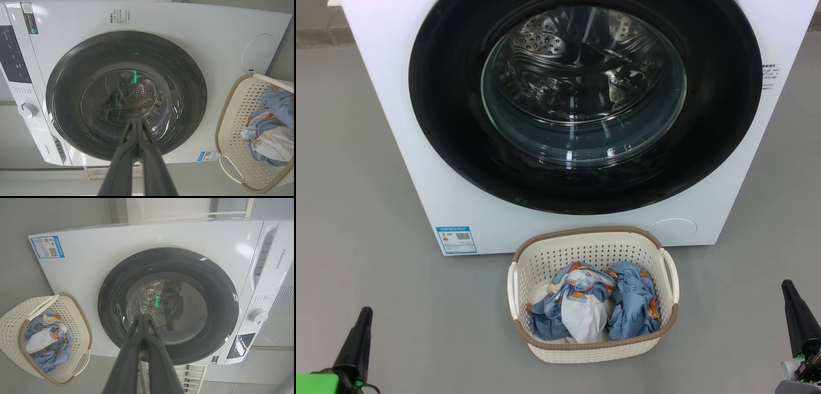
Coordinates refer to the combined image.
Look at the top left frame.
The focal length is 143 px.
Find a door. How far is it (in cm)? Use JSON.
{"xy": [187, 82], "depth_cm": 40.0}
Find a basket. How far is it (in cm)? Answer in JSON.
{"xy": [239, 110], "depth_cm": 46.1}
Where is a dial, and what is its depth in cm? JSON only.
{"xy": [28, 109], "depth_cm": 44.2}
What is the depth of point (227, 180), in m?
0.684
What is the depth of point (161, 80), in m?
0.425
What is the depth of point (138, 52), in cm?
36.4
